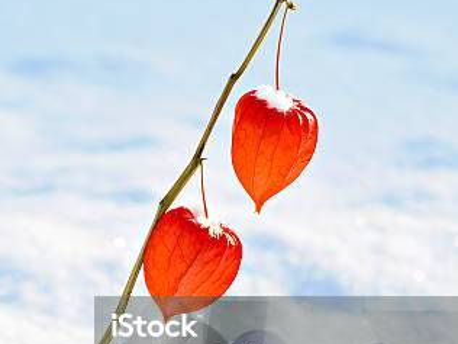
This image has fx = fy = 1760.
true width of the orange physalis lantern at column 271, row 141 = 1.4 in
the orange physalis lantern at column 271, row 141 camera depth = 30.1 in
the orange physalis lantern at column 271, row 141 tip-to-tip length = 2.1 in
